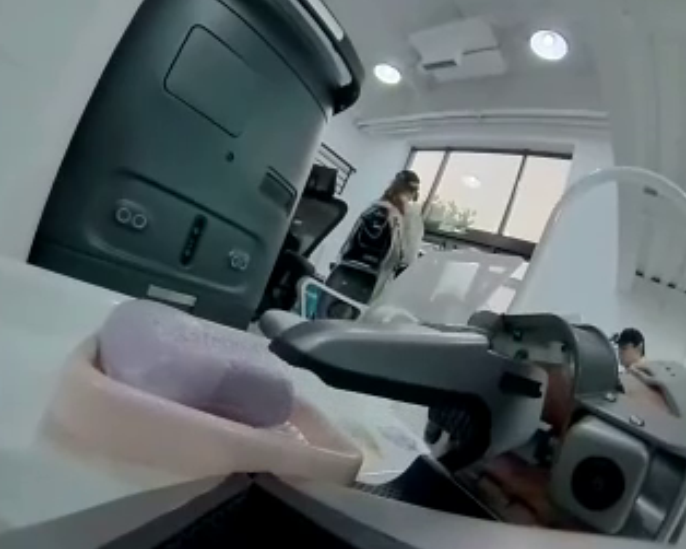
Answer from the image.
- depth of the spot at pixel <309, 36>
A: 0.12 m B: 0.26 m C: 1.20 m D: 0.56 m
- D: 0.56 m
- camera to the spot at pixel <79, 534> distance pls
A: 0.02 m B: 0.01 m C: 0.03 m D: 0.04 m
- D: 0.04 m
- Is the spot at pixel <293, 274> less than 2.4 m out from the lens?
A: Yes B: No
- A: Yes
